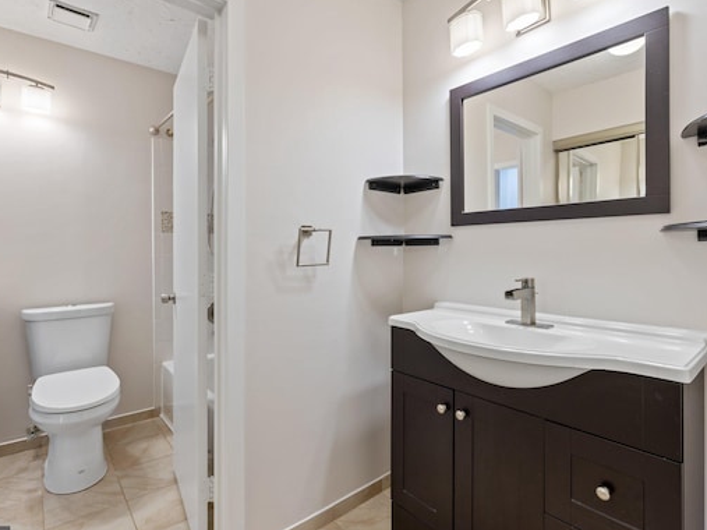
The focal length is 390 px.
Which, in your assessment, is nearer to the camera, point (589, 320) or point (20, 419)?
point (589, 320)

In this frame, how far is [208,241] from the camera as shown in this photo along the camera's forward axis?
151 cm

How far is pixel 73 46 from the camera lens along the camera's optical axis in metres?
2.37

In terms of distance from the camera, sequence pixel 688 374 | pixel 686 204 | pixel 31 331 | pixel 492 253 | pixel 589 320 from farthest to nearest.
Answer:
pixel 31 331 > pixel 492 253 > pixel 589 320 > pixel 686 204 > pixel 688 374

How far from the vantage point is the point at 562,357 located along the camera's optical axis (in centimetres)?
100

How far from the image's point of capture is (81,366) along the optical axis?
2.33m

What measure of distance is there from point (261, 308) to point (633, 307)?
129cm

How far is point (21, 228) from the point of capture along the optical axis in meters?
2.26

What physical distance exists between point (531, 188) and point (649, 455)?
0.95 m

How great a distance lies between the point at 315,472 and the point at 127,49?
264 centimetres

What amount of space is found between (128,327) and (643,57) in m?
3.00

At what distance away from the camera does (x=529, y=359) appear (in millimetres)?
1043

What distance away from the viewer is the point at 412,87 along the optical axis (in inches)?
75.8

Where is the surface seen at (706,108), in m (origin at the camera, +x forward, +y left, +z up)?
(1.09, -1.01, 0.45)

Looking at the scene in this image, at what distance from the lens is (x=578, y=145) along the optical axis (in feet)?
4.51

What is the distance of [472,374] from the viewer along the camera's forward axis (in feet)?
4.07

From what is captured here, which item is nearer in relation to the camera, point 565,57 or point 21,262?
point 565,57

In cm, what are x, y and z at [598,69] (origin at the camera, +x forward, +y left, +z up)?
(130, -84, 67)

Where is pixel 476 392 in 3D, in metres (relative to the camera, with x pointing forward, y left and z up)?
(1.26, -0.40, -0.41)

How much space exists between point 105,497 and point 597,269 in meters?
2.38

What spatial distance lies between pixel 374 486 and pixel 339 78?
1.91 meters

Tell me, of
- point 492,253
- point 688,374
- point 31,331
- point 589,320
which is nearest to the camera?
point 688,374

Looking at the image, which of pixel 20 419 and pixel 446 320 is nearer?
pixel 446 320
